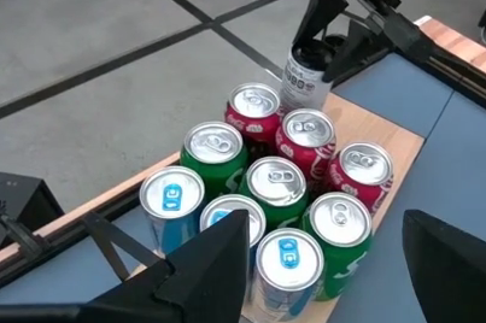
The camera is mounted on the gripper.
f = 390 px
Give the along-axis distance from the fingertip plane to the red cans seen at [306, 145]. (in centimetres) 27.5 centimetres.
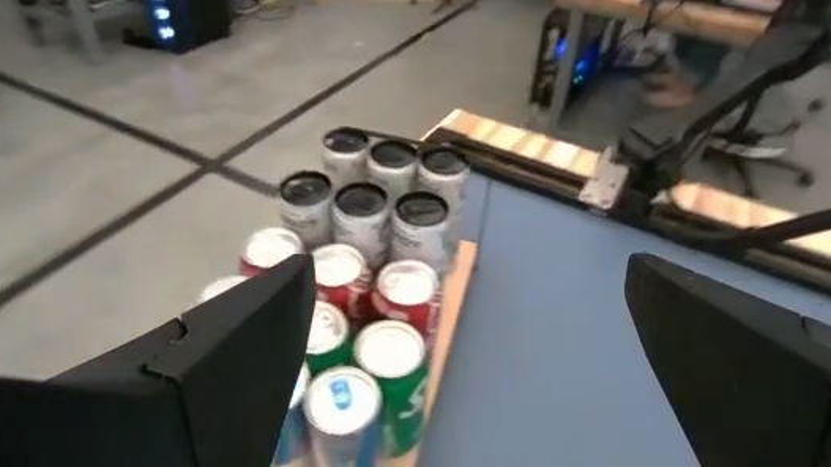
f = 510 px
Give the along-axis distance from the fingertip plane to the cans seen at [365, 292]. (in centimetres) 31.6 centimetres.
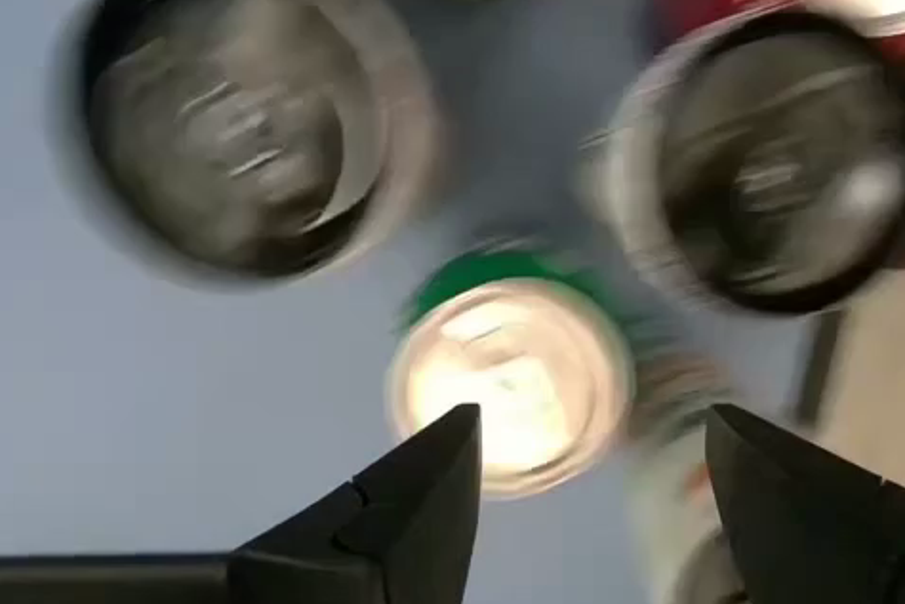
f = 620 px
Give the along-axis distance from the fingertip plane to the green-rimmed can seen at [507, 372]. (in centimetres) 4.7 centimetres.
